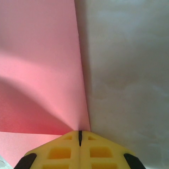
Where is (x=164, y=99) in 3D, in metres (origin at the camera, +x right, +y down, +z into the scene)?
(0.037, 0.007, 0.065)

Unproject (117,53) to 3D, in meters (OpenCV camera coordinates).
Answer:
(0.016, -0.015, 0.066)

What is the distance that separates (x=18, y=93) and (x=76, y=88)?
0.155 feet

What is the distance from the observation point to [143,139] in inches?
3.02

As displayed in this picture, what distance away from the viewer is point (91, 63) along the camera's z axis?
0.238 ft

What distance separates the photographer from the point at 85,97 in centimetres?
8.1

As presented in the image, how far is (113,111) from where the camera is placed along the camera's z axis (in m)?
0.08

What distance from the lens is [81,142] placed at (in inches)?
2.90

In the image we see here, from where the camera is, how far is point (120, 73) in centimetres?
6.9

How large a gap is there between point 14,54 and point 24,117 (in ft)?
0.16

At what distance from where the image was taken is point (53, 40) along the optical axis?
75mm

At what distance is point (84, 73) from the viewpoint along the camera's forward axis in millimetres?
76

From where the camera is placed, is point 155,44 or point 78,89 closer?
point 155,44

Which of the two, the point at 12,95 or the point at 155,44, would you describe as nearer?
the point at 155,44

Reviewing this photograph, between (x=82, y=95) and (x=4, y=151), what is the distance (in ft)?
0.41

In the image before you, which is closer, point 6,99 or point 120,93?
point 120,93

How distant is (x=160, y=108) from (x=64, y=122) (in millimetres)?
57
